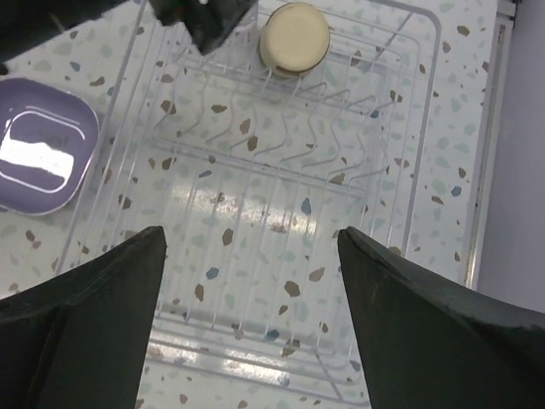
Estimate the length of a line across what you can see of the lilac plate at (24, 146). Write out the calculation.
True span ~ 14.4 cm
Edges: (1, 205), (47, 85)
Span in pixels = sqrt((47 - 1)**2 + (205 - 85)**2) = 129 px
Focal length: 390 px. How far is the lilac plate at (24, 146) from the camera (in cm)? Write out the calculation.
Distance from the camera = focal length * true span / span in pixels = 390 * 14.4 / 129 = 43.5 cm
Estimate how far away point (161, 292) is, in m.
0.449
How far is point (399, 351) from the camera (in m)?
0.089
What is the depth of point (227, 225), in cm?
46.9
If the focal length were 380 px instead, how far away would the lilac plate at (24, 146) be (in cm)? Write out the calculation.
Distance from the camera = focal length * true span / span in pixels = 380 * 14.4 / 129 = 42.4 cm
